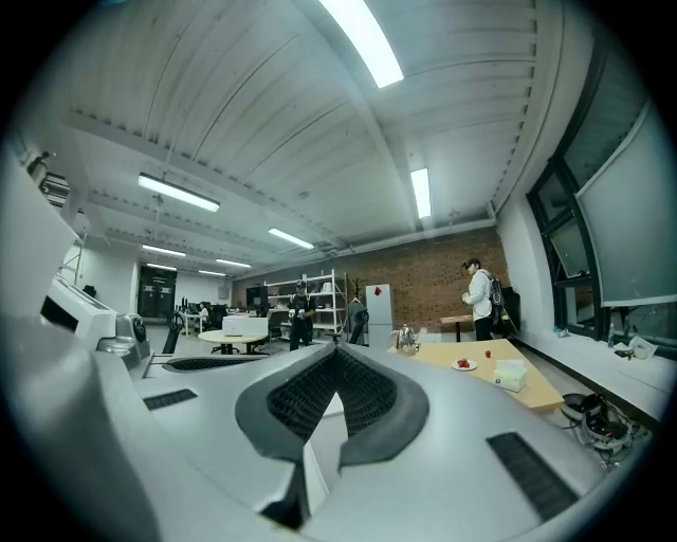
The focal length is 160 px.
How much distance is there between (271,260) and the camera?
5.355 metres

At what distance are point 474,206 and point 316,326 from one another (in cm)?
458.0

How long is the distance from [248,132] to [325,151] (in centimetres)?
86.3

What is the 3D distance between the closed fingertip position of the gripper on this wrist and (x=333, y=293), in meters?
3.629

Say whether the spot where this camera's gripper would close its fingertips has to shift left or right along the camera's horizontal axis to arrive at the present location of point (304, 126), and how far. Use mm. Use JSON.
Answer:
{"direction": "left", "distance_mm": 321}

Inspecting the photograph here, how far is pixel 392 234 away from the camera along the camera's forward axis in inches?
157.07

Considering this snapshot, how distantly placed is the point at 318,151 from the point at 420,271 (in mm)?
3026

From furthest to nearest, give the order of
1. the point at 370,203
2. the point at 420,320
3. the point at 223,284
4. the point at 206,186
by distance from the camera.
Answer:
the point at 223,284 → the point at 420,320 → the point at 370,203 → the point at 206,186

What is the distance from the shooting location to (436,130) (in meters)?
1.235

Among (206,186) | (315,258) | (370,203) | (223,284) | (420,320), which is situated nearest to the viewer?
(206,186)

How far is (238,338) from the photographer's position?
1.778m

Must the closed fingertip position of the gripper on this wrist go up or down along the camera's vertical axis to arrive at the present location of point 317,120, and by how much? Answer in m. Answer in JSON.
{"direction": "up", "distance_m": 1.454}

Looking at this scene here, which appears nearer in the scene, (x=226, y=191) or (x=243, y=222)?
(x=226, y=191)

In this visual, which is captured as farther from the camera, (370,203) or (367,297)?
(367,297)

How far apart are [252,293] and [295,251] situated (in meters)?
1.787

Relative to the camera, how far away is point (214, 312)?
328.3 centimetres

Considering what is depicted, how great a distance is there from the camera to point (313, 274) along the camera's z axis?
16.009ft

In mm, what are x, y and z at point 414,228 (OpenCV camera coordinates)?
(1649, -824, 3202)

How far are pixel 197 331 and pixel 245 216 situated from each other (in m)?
4.878

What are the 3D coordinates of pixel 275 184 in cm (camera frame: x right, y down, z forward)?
(-88.7, -117.3, 207.0)

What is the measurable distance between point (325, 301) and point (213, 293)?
4649 millimetres

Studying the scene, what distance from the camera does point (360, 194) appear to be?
239.9 centimetres

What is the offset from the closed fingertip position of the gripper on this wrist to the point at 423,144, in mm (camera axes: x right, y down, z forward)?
(993, -1449, 1331)

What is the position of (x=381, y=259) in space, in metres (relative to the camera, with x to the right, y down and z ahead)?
(1.075, -0.160, 3.834)

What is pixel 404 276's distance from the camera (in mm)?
3476

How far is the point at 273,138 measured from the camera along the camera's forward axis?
135.0 cm

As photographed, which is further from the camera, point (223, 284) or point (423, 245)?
point (223, 284)
